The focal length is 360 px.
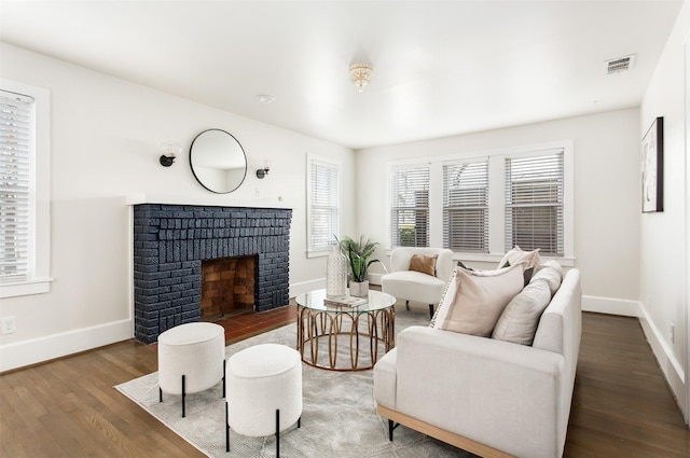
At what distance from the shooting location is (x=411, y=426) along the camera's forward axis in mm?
1721

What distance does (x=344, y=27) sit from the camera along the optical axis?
96.7 inches

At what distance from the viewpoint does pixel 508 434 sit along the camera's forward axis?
1456mm

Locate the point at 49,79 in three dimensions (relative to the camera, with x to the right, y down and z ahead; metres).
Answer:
(-2.43, -1.23, 2.92)

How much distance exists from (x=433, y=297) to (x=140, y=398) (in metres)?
2.93

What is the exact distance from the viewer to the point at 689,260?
200 cm

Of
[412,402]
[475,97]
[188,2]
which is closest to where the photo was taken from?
[412,402]

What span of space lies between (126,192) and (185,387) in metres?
2.17

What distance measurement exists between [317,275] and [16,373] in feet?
11.8

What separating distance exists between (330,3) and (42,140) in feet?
8.31

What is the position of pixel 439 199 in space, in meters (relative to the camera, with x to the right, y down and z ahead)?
(1.48, -0.46, 5.60)

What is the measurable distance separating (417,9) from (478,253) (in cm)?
376

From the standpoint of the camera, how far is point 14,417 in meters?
2.07

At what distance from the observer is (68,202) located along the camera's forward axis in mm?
3025

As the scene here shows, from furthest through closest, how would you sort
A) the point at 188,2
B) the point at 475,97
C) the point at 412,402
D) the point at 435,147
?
the point at 435,147
the point at 475,97
the point at 188,2
the point at 412,402

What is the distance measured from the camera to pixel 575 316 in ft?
7.09

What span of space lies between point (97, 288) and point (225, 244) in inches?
49.1

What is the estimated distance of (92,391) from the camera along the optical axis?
7.80 feet

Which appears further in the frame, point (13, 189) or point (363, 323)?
point (363, 323)

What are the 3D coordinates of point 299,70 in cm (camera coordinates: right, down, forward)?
(-41, -140, 315)

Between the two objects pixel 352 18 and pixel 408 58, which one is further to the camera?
pixel 408 58

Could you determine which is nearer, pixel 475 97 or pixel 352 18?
pixel 352 18

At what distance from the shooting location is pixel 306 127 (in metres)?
5.04
